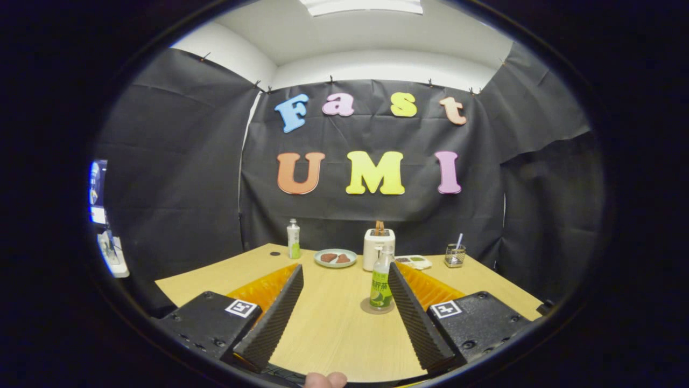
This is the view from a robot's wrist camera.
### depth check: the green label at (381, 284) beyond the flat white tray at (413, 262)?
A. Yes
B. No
B

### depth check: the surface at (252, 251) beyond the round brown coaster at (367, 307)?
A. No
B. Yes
B

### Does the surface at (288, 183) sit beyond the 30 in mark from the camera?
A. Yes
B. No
A

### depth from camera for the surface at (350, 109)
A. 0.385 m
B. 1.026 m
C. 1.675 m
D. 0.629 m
B

